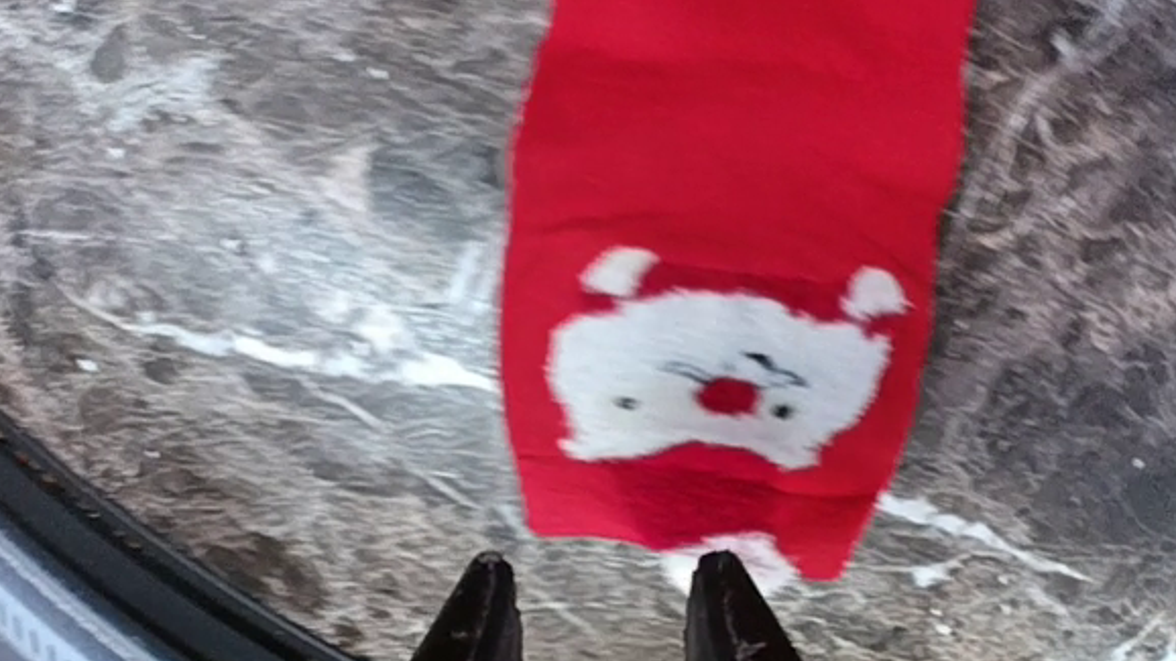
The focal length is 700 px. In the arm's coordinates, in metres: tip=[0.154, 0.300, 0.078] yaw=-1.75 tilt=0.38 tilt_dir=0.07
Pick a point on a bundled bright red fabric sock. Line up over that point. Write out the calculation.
Bundled bright red fabric sock: pixel (737, 143)
Spot straight below the gripper: (637, 438)
Error right in the image ≈ 0.017 m
Error up in the image ≈ 0.055 m
Image right, in the arm's axes = (cos(yaw), sin(yaw)) = (cos(-1.75), sin(-1.75)) = (-0.178, -0.984)
Image up, in the arm's axes = (-sin(yaw), cos(yaw)) = (0.984, -0.178)
Move = error right × image right + error up × image up = 0.017 × (-0.178, -0.984) + 0.055 × (0.984, -0.178) = (0.051, -0.027) m
New position = tip + move = (0.154, 0.300) + (0.051, -0.027) = (0.205, 0.273) m
Distance to move = √(0.051² + (-0.027)²) = 0.058 m
Lined up before moving (within 0.02 m)? 0.058 ≥ 0.02, so no
